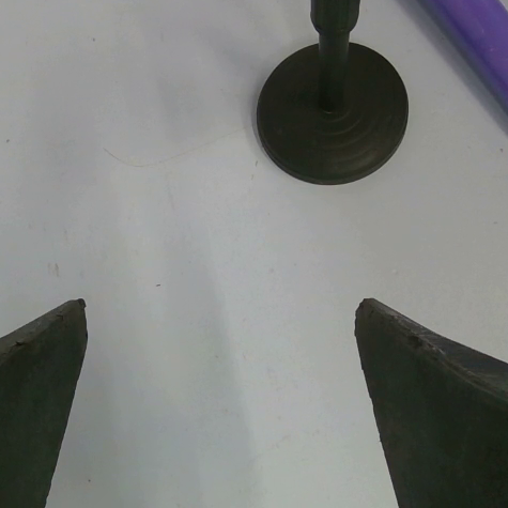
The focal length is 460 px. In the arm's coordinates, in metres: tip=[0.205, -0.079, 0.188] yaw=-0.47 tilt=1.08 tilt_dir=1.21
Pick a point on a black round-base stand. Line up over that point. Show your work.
Black round-base stand: at (334, 96)
Going straight down, the gripper lands at: (277, 329)
Offset right in the image: about 0.047 m
Offset up in the image: about 0.153 m
Image right, in the arm's axes = (cos(yaw), sin(yaw)) = (cos(-0.47), sin(-0.47)) = (0.892, -0.453)
Image up, in the arm's axes = (-sin(yaw), cos(yaw)) = (0.453, 0.892)
Move = offset right * image right + offset up * image up = 0.047 * (0.892, -0.453) + 0.153 * (0.453, 0.892) = (0.111, 0.115) m
Target = tip + move = (0.205, -0.079) + (0.111, 0.115) = (0.316, 0.036) m
Length of the move = sqrt(0.111^2 + 0.115^2) = 0.160 m
Lined up to begin with (within 0.02 m)? 0.160 >= 0.02, so no
